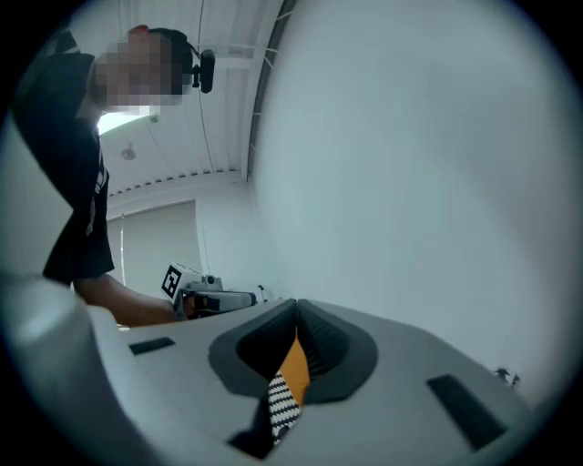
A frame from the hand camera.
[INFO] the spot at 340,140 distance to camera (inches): 17.5
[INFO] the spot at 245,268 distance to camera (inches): 81.5
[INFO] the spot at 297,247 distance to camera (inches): 38.7
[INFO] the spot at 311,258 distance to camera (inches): 32.5
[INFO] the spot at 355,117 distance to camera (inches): 13.9
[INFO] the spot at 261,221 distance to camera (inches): 76.0
